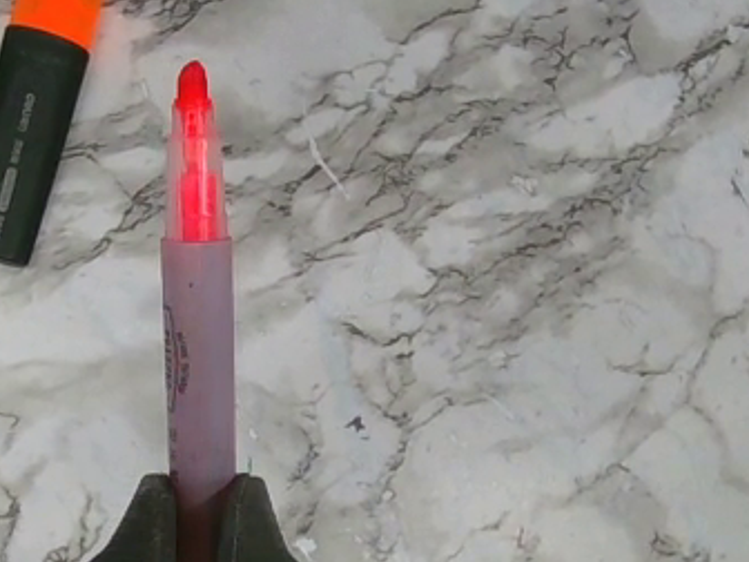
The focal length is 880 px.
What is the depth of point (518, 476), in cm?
33.0
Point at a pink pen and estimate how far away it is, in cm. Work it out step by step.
Location: (195, 219)
Opposite edges: (165, 371), (232, 368)
Span in pixels = √((232 − 165)² + (371 − 368)²) = 67 px
Real span ≈ 1.0 cm
Depth = focal length × real span / span in pixels = 880 × 1.0 / 67 = 13.1 cm
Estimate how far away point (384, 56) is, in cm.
32.3
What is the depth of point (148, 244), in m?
0.298
